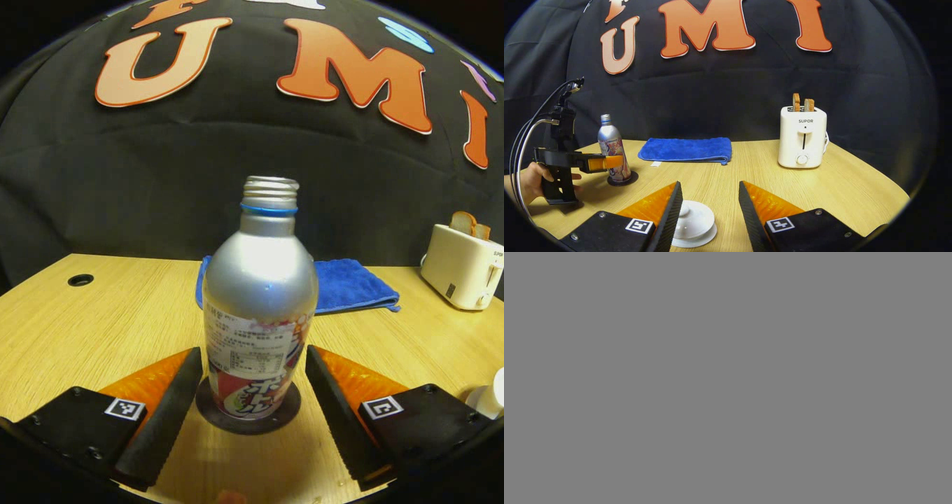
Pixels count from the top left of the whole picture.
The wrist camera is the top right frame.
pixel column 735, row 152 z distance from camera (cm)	51.1
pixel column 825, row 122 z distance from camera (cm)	31.4
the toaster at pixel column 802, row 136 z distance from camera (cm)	33.4
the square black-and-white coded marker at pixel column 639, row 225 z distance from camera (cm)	6.1
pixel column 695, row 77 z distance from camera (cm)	52.4
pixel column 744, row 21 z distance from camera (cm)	42.3
